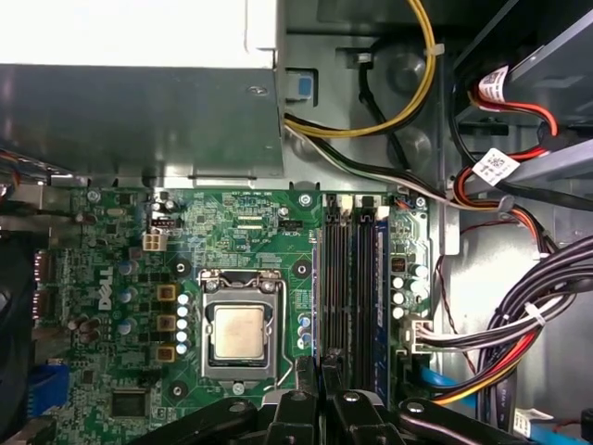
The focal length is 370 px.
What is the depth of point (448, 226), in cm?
23.8
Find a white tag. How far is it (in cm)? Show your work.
Position in the image: (495, 166)
Opposite edges: (483, 155), (506, 176)
Size in pixels = sqrt((506 - 483)^2 + (176 - 155)^2) = 31 px
Actual size: about 1.4 cm
Distance from the camera = focal length * actual size / size in pixels = 370 * 1.4 / 31 = 16.7 cm
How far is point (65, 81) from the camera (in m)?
0.099
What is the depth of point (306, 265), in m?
0.229
